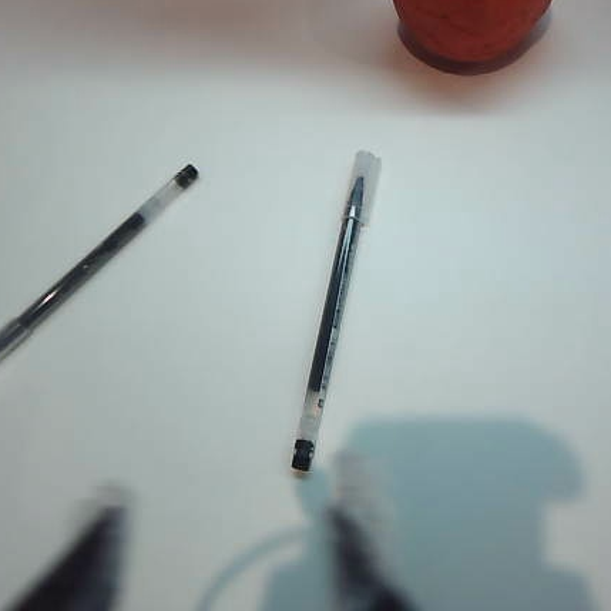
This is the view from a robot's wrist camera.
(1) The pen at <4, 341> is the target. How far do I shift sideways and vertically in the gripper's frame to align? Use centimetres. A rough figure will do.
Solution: left 13; down 11
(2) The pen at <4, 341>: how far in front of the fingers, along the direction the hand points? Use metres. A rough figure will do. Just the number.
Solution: 0.18
